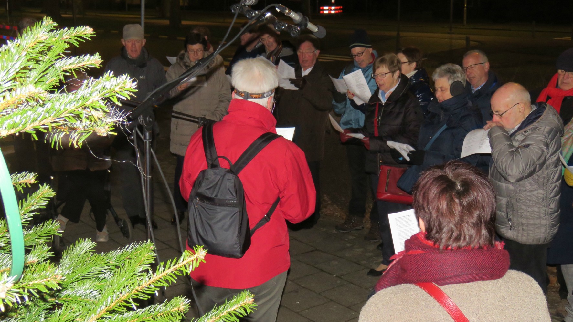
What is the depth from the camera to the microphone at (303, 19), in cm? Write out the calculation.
Edge pixels: (275, 4), (325, 36)
Actual span across the line of sight ≈ 31.5 cm
Span in pixels = √((325 − 275)² + (36 − 4)²) = 59 px
Focal length ≈ 580 px
Distance = focal length × actual span / span in pixels = 580 × 31.5 / 59 = 309.7 cm
